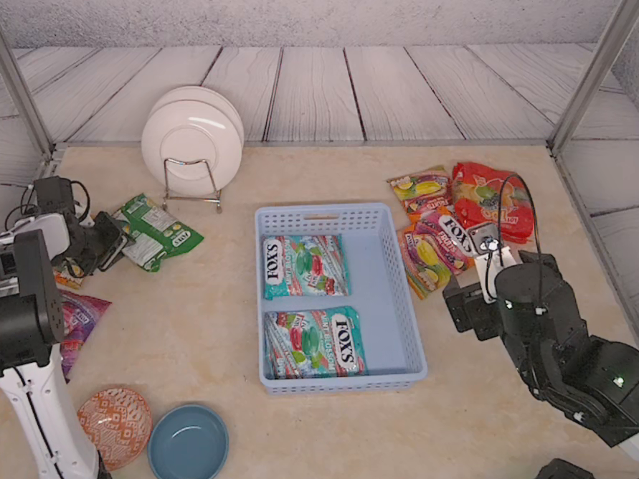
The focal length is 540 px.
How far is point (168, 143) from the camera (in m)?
1.03
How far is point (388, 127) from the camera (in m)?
1.24
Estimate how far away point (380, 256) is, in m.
1.04
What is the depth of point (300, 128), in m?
1.24
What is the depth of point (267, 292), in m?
0.97
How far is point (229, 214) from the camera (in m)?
1.11
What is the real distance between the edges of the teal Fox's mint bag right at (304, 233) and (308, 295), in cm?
12.3
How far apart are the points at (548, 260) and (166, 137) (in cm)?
68.1
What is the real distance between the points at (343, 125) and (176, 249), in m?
0.47
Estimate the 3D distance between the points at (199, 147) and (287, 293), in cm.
32.1
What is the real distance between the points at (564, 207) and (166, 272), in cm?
82.6
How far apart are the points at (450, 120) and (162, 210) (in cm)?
66.9
